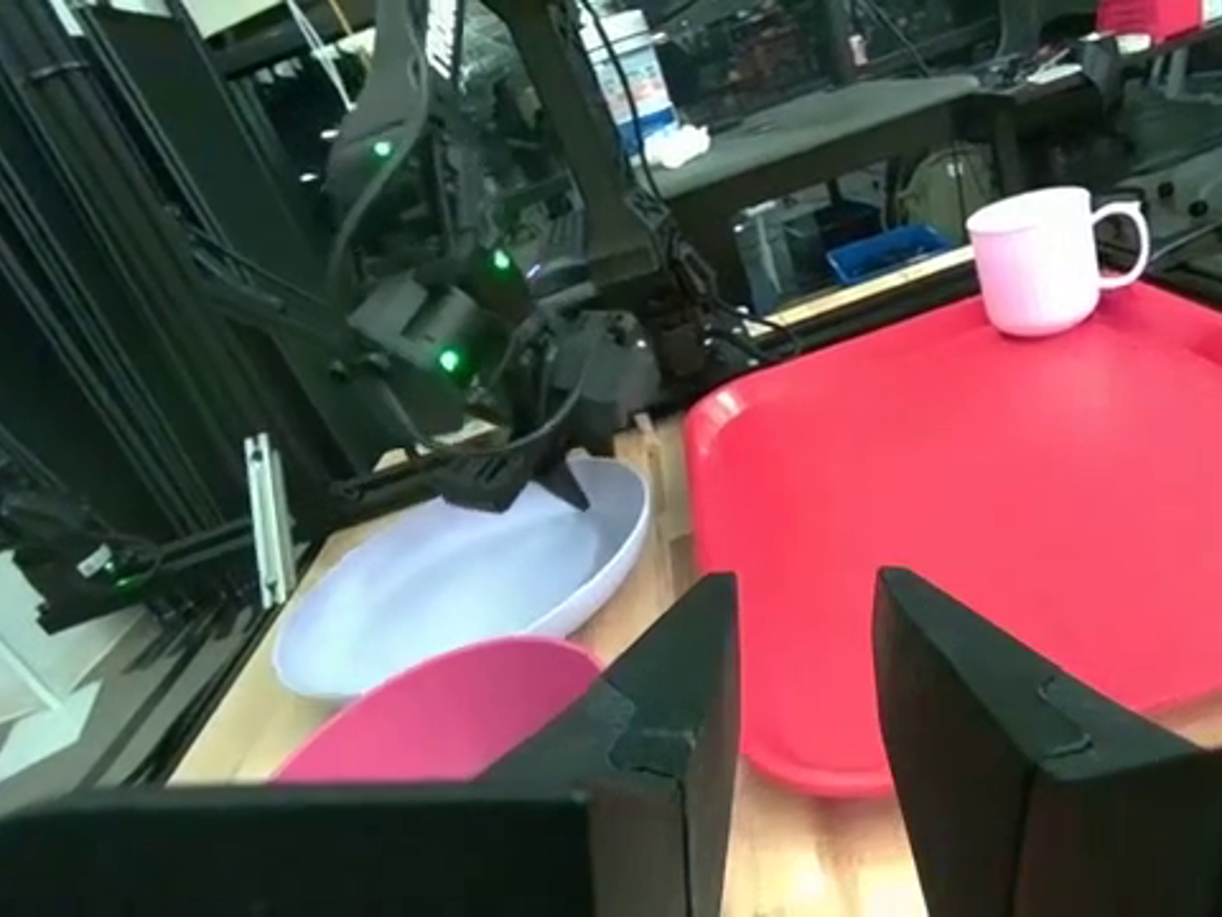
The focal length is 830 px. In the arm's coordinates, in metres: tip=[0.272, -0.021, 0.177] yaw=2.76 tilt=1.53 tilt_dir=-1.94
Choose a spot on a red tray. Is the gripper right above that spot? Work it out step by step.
Red tray: pixel (1197, 500)
Where the gripper would land: below the image
Error right in the image: about 0.170 m
Error up in the image: about 0.270 m
Image right, in the arm's axes = (cos(yaw), sin(yaw)) = (cos(2.76), sin(2.76)) = (-0.928, 0.372)
Image up, in the arm's axes = (-sin(yaw), cos(yaw)) = (-0.372, -0.928)
Move = error right * image right + error up * image up = 0.170 * (-0.928, 0.372) + 0.270 * (-0.372, -0.928) = (-0.258, -0.187) m
Target = tip + move = (0.272, -0.021) + (-0.258, -0.187) = (0.014, -0.208) m
Distance to move = sqrt((-0.258)^2 + (-0.187)^2) = 0.319 m
Lined up (within 0.02 m)? 0.319 >= 0.02, so no
